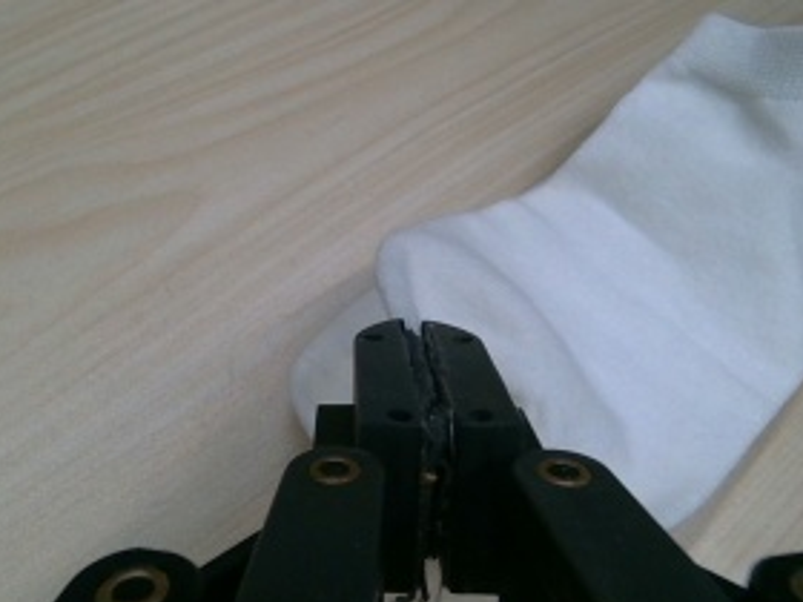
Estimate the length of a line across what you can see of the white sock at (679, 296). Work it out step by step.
True span ≈ 8.4 cm
Opposite edges: (579, 151), (767, 422)
Span in pixels = √((767 - 579)² + (422 - 151)²) = 330 px
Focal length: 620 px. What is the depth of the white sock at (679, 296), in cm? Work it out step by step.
Distance = focal length × true span / span in pixels = 620 × 8.4 / 330 = 15.8 cm
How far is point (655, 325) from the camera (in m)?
0.154
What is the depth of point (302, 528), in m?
0.063
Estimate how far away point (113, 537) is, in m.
0.129
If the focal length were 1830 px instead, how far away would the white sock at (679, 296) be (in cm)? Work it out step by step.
Distance = focal length × true span / span in pixels = 1830 × 8.4 / 330 = 46.6 cm
